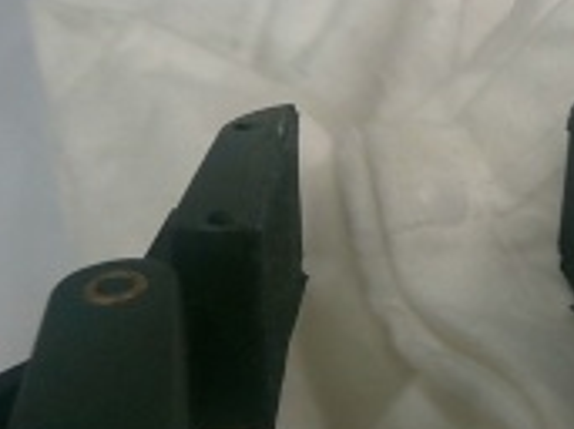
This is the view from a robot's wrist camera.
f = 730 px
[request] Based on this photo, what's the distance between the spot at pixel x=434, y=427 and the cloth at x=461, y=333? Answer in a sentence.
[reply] The 3D distance between the spot at pixel x=434, y=427 and the cloth at x=461, y=333 comes to 14 millimetres.
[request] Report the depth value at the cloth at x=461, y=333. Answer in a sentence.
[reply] The cloth at x=461, y=333 is at a depth of 103 millimetres.
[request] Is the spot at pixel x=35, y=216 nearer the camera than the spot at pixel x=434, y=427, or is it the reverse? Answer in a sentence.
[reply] Comparing the spot at pixel x=35, y=216 with the spot at pixel x=434, y=427, the nearer to the camera is the spot at pixel x=434, y=427.
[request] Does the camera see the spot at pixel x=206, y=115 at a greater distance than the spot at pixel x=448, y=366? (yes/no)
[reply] Yes
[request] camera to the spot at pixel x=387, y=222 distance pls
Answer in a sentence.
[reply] Measured from the camera, the spot at pixel x=387, y=222 is 116 millimetres away.
